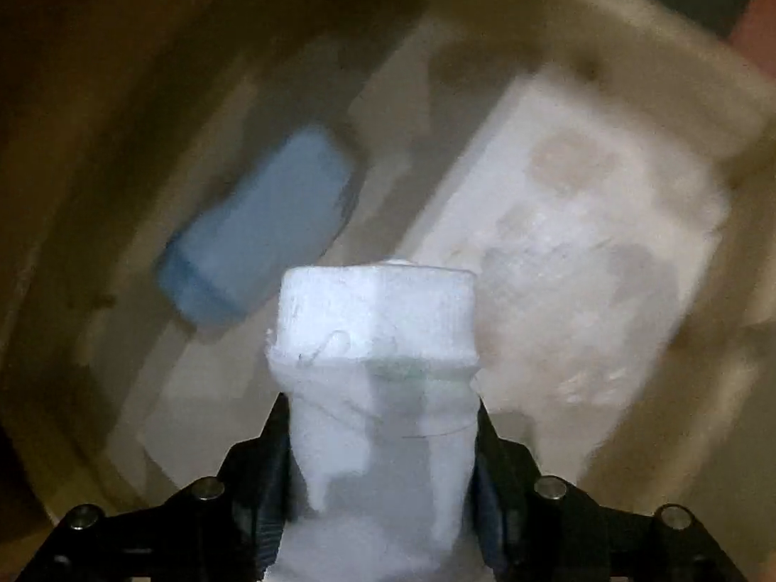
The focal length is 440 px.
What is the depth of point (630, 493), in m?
0.152
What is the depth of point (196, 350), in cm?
22.8
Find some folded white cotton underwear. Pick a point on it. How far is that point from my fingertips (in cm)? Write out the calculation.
Where the fingertips would meet: pixel (380, 407), depth ≈ 13.1 cm
Folded white cotton underwear: pixel (379, 416), depth ≈ 8.9 cm
Forward = object depth - fingertip depth = 8.9 - 13.1 = -4.2 cm
Right of the fingertips ≈ 0.0 cm
Down from the fingertips ≈ -0.9 cm
Distance = √(forward² + right² + down²) = √((-4.2)² + 0.0² + (-0.9)²) = 4.3 cm
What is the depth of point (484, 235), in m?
0.195
